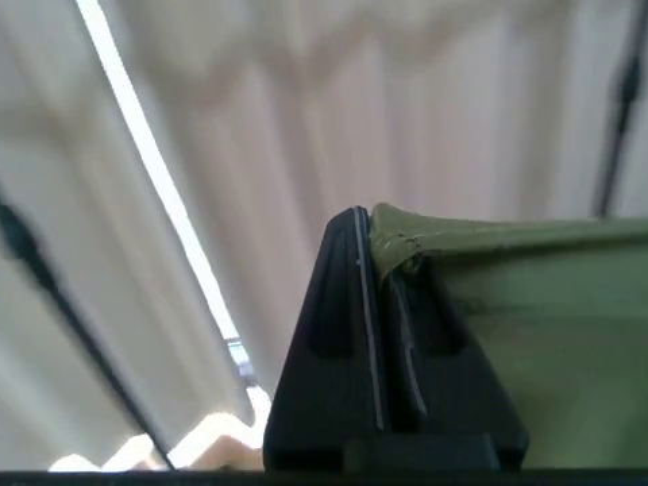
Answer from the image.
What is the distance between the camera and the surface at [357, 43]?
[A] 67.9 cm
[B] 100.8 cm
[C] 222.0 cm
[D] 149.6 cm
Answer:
[A] 67.9 cm
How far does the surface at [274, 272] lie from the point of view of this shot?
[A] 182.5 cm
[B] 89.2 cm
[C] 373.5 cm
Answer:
[B] 89.2 cm
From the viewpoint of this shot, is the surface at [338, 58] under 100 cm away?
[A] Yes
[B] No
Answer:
[A] Yes
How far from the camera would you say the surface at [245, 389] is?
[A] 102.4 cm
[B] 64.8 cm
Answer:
[A] 102.4 cm
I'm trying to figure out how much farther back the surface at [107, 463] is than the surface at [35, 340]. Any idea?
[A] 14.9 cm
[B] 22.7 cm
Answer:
[B] 22.7 cm
